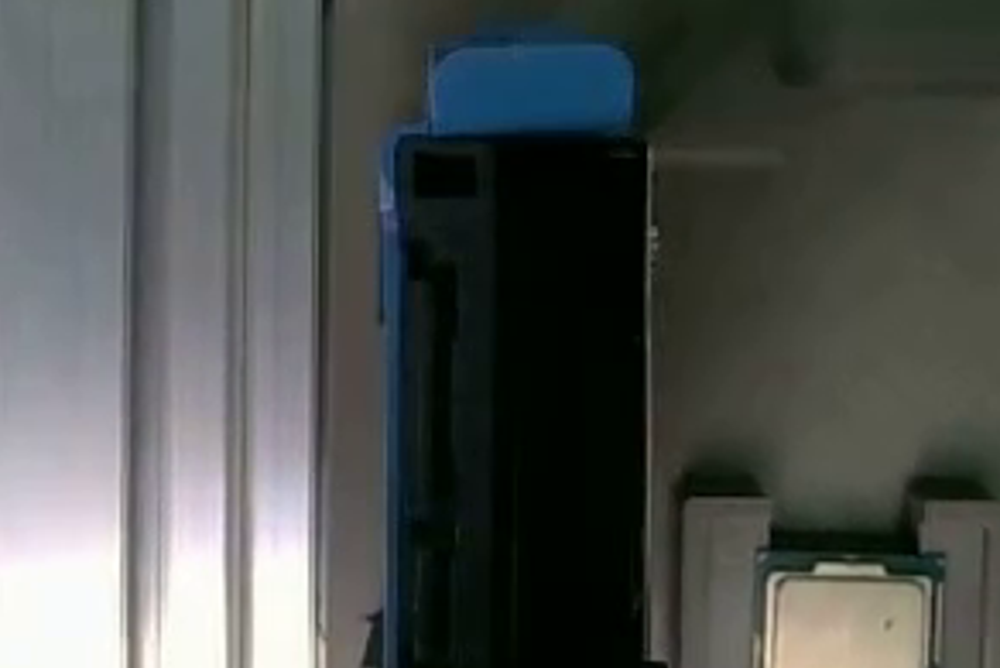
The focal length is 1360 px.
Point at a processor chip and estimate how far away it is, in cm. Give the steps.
Position in the image: (844, 625)
Endpoints: (758, 645), (933, 645)
Size in the image = 933 - 758 = 175 px
Real size ≈ 3.4 cm
Distance = focal length · real size / size in the image = 1360 · 3.4 / 175 = 26.4 cm
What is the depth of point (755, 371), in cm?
27.7
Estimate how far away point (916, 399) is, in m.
0.276
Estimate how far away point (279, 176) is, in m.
0.286
